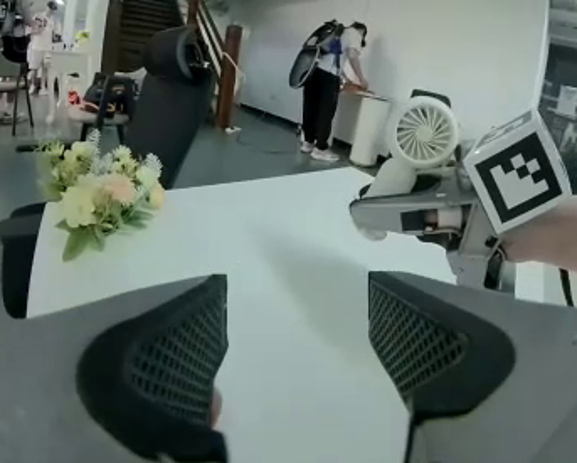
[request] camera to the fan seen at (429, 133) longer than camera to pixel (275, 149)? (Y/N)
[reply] N
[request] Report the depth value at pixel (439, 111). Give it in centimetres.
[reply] 20.1 cm
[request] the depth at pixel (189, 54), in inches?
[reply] 22.8 in
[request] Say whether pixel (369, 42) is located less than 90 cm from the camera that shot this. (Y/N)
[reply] N
